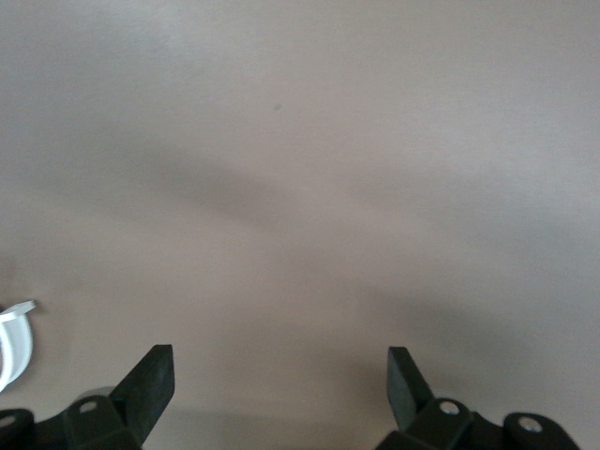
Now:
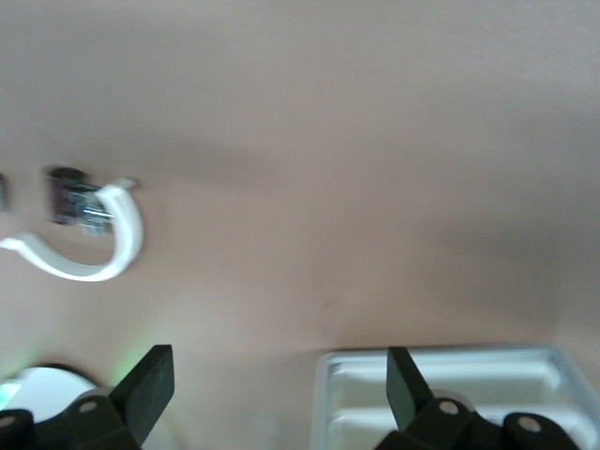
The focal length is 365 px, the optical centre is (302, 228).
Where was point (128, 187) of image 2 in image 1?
[30, 311]
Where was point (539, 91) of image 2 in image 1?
[456, 304]
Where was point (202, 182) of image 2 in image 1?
[115, 321]
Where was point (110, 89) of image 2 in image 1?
[33, 214]
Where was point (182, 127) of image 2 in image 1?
[104, 265]
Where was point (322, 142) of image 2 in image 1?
[247, 309]
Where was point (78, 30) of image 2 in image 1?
[12, 155]
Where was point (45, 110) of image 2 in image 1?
out of view
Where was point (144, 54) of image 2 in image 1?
[79, 192]
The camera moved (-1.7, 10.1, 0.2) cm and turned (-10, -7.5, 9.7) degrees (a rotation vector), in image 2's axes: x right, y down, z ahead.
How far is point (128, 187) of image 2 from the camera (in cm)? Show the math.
In image 1: (30, 311)
Lens distortion: small
Corrected for the turn = (30, 311) rotated by (10, 7.5, -9.7) degrees = (115, 278)
Shift in y = 278 − 187 = 91 px
Pixels from centre = 278 − 228 = 50 px
Depth = (focal length × move down − pixels from centre × move ahead) ÷ shift = (365 × 10.1 − 50 × 0.2) ÷ 91 = (3686.5 − 10) ÷ 91 = 3676.5 ÷ 91 = 40.4 cm
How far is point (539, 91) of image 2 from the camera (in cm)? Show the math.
In image 1: (456, 304)
Lens distortion: small
Corrected for the turn = (456, 304) rotated by (10, 7.5, -9.7) degrees = (519, 210)
Shift in y = 210 − 91 = 119 px
Pixels from centre = 210 − 228 = -18 px
Depth = (focal length × move down − pixels from centre × move ahead) ÷ shift = (365 × 10.1 − (-18) × 0.2) ÷ 119 = (3686.5 − (-3.6)) ÷ 119 = 3690.1 ÷ 119 = 31.0 cm
